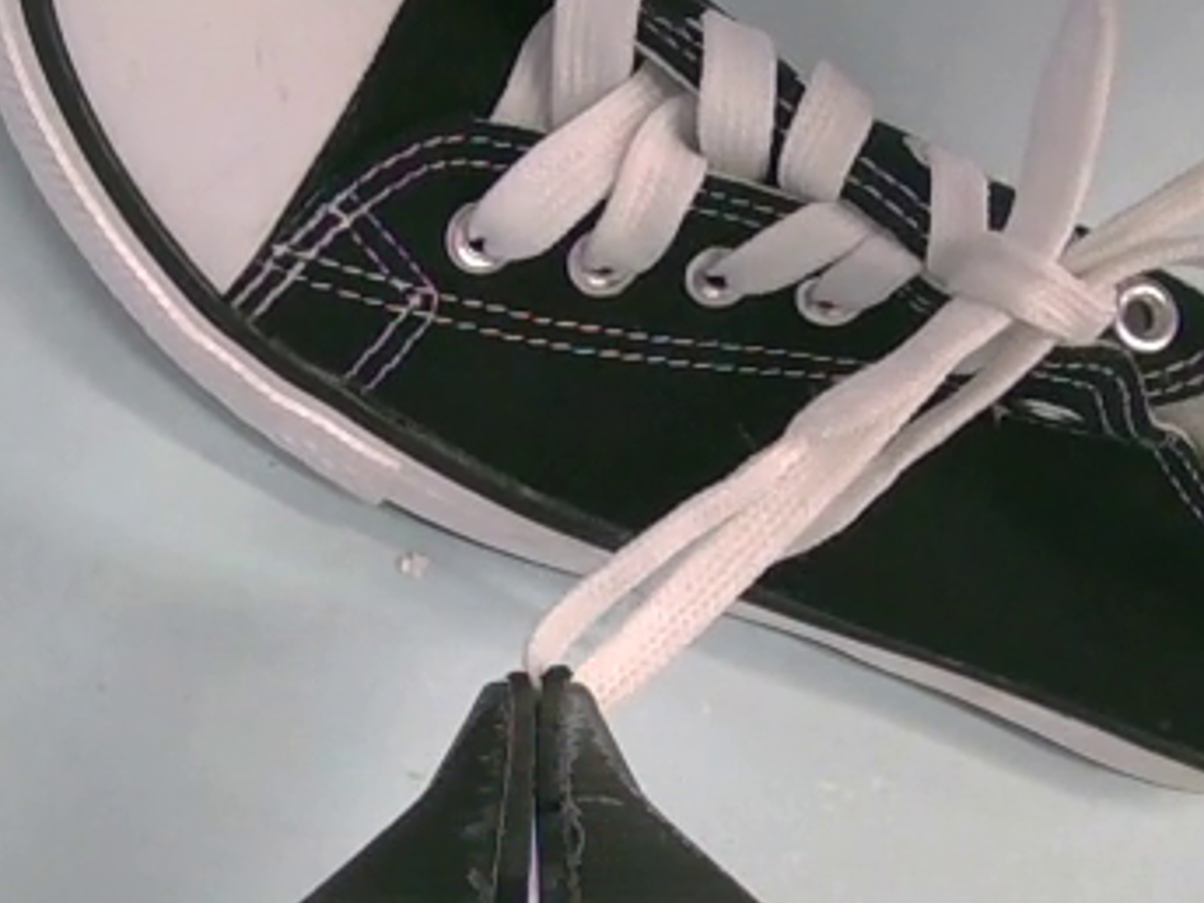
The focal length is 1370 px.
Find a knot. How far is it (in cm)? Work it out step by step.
Location: (978, 267)
Endpoints: (931, 244), (1111, 322)
Apparent size = sqrt((1111 - 931)**2 + (322 - 244)**2) = 196 px
True size ~ 2.4 cm
Distance = focal length * true size / apparent size = 1370 * 2.4 / 196 = 16.8 cm
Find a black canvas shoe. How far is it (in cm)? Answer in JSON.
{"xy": [425, 166], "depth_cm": 17.7}
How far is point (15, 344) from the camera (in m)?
0.206
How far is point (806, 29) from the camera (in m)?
0.237
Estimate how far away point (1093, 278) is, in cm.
16.4
